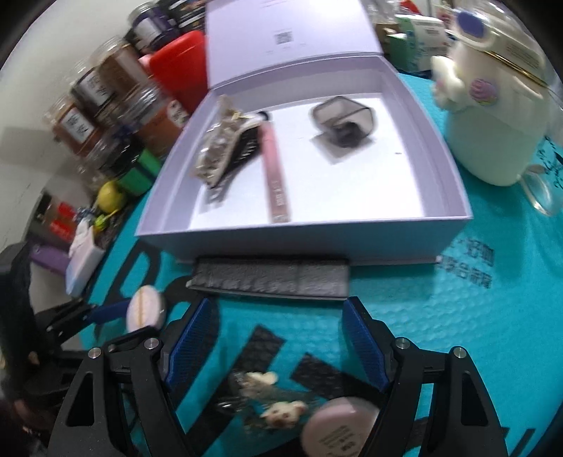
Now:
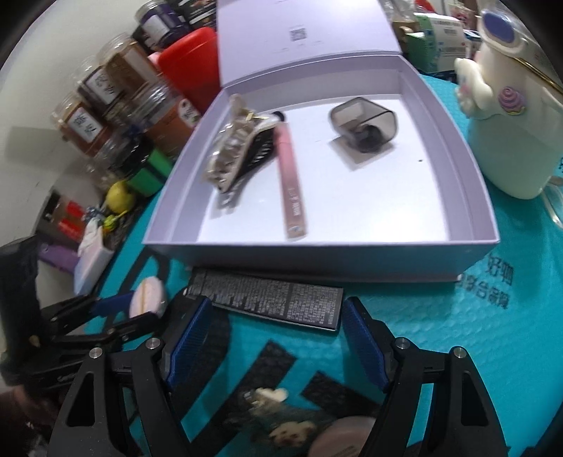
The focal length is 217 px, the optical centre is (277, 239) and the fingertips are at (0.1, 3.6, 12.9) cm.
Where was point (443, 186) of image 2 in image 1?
[419, 174]
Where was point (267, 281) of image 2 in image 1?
[254, 266]
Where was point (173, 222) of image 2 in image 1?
[164, 214]
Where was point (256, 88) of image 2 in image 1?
[242, 89]
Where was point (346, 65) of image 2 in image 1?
[328, 66]
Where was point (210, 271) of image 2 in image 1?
[200, 258]
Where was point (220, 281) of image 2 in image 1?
[210, 266]
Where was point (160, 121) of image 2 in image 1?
[150, 122]
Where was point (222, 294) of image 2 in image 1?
[211, 277]
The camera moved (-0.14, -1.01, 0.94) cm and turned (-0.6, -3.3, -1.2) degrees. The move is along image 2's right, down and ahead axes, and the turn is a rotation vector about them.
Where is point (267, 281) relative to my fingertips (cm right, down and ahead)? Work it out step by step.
Same point in image 1: (254, 266)
Lens distortion: small
Corrected for the turn = (254, 266) rotated by (0.6, 3.3, 1.2) degrees = (266, 263)
Disparity in y = 263 − 281 = -18 px
Pixels from centre = 263 − 239 = 24 px
Depth = (focal length × move down − pixels from centre × move ahead) / disparity = (217 × (-1.01) − 24 × 0.94) / (-18) = (-219.17 − 22.56) / (-18) = -241.73 / (-18) = 13.4 cm
Right of the camera = (x − centre x) × depth / focal length = (267 − 277) × 13.4 / 217 = -0.6 cm
Down from the camera = (y − centre y) × depth / focal length = (281 − 239) × 13.4 / 217 = 2.6 cm
Offset = (right, down, depth) − fingertips = (-0.6, 2.6, 13.4) − (0.1, 3.6, 12.9) = (-0.7, -1.0, 0.5) cm
Would the fingertips close on that exact spot? maybe
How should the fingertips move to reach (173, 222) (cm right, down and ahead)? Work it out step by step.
Same point in image 1: (164, 214)
Lens distortion: too large to triangulate
Estimated depth ≈ 16.9 cm
Right of the camera ≈ -8.8 cm
Down from the camera ≈ -1.5 cm
Offset = (right, down, depth) − fingertips = (-8.8, -1.5, 16.9) − (0.1, 3.6, 12.9) = (-8.9, -5.1, 4.0) cm
Would the fingertips close on that exact spot? no
